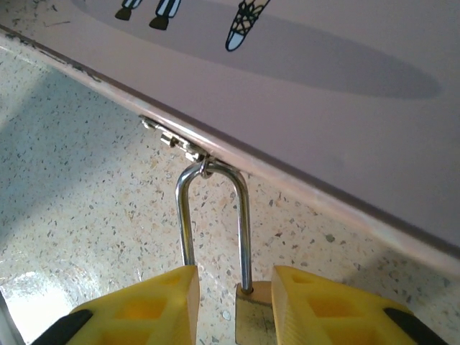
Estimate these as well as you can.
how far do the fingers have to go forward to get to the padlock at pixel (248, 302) 0.3 inches
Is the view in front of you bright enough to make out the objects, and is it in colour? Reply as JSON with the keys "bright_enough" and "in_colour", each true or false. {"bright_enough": true, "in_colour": true}
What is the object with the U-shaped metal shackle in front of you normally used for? It is normally used to lock something shut so that it can't be opened without a key or code.
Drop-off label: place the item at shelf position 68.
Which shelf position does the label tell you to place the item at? The label says to place it at shelf position 68.
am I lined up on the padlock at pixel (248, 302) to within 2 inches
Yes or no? Yes
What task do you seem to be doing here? You seem to be handling a padlock that is hooked through a small metal latch.
